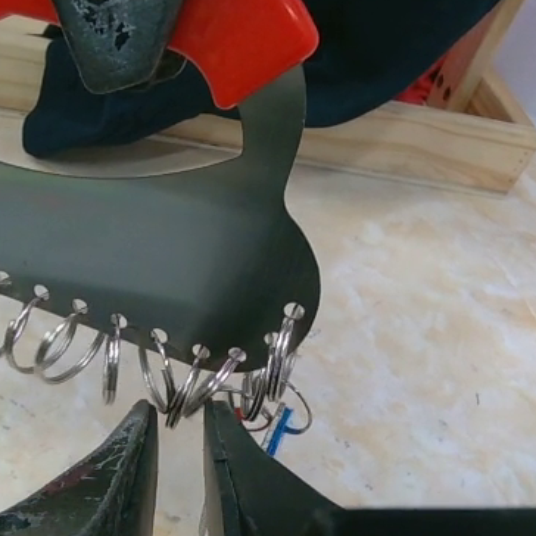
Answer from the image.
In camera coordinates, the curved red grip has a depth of 0.093 m.
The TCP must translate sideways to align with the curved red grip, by 0.012 m to the right.
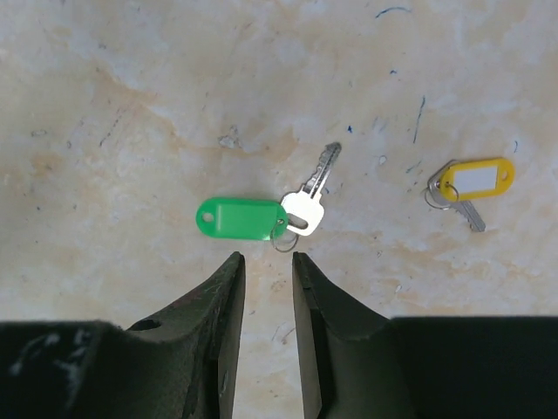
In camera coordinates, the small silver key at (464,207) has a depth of 0.204 m.
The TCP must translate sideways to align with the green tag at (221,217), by 0.026 m to the left.
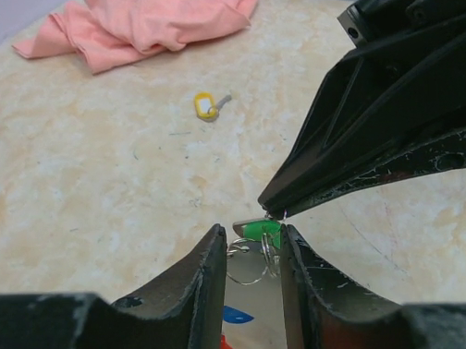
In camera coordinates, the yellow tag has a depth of 0.439 m.
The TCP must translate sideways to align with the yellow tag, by 0.061 m to the left.
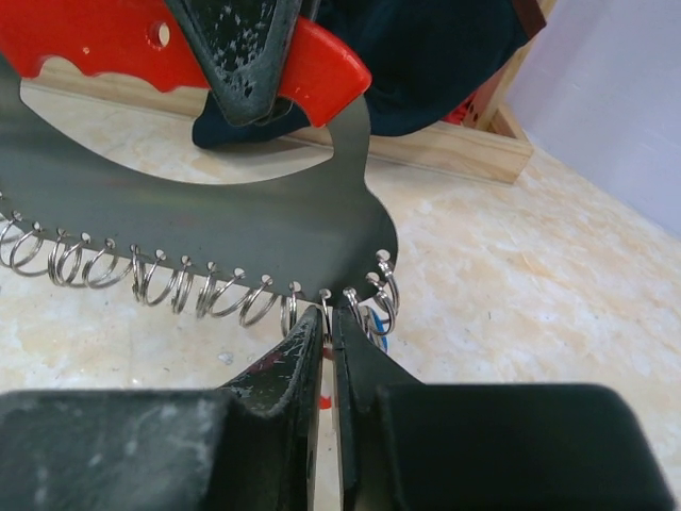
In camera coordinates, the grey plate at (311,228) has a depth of 0.137 m.
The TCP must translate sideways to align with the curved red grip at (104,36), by 0.063 m to the left.
